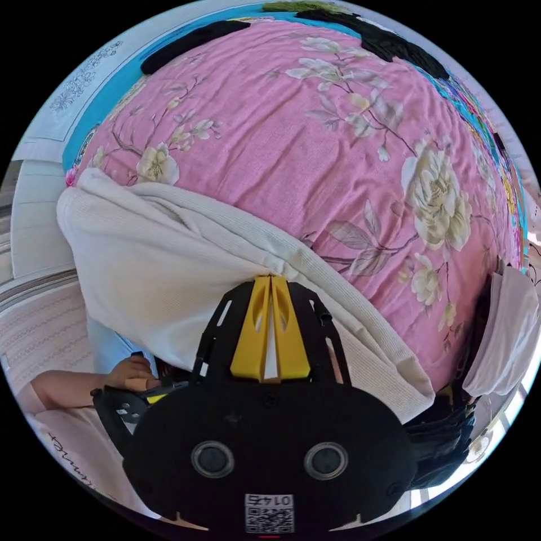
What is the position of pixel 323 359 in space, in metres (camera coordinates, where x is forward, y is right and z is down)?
(0.062, 0.023, 0.037)

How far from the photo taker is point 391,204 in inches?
5.46

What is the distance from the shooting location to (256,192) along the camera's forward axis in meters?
0.149

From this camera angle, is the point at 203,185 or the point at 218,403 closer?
the point at 218,403

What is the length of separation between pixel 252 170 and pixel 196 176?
65 millimetres

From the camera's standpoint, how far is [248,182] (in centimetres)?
14.8

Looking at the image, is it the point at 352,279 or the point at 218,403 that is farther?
the point at 352,279

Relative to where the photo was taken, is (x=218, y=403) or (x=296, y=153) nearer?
(x=218, y=403)

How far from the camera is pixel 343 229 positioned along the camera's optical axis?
149 mm

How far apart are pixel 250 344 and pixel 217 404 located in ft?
0.105

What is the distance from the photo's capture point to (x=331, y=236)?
0.152m

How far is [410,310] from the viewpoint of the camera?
15.1 centimetres

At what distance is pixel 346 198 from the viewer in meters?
0.143

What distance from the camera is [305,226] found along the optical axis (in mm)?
153

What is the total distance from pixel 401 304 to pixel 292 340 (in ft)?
0.552

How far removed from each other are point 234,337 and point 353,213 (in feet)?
0.520

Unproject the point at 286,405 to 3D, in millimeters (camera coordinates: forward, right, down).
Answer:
(43, 5, 43)

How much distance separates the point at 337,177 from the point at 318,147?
4.2cm

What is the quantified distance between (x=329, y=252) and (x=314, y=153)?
0.364 ft

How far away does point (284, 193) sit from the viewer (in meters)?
0.148

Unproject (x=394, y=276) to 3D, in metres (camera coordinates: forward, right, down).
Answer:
(0.149, 0.141, 0.000)
